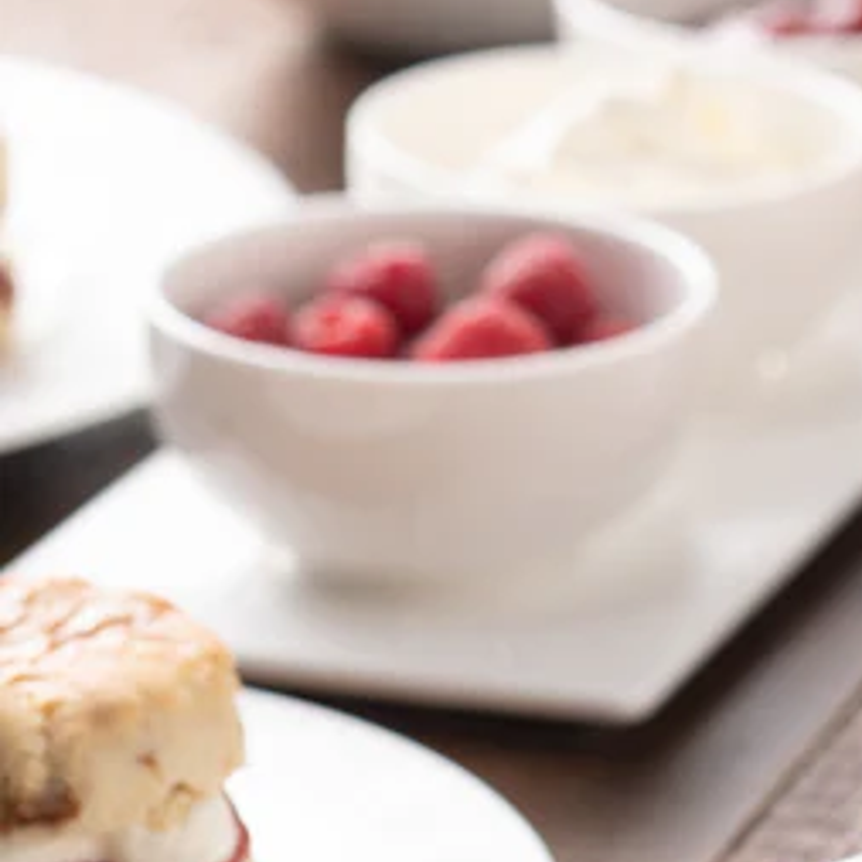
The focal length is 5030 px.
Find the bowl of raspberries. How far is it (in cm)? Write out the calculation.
Location: (431, 379)
Opposite edges: (158, 386), (696, 373)
Apparent size = √((696 − 158)² + (386 − 373)²) = 538 px
Real size ≈ 10.1 cm
Depth = focal length × real size / apparent size = 5030 × 10.1 / 538 = 94.4 cm
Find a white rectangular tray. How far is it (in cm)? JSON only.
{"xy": [713, 495], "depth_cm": 99.9}
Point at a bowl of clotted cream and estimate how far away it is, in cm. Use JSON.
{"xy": [652, 165], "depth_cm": 105.2}
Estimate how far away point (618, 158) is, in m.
1.05
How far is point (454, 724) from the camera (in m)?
0.92
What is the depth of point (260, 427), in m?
0.93
